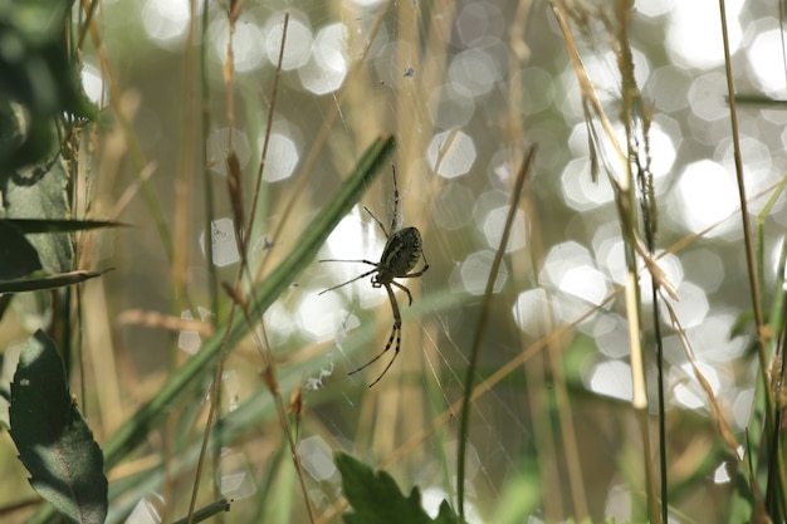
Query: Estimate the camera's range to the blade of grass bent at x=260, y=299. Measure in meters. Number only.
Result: 0.364
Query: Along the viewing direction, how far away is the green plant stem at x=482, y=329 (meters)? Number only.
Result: 0.340
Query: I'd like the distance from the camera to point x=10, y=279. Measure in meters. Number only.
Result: 0.323
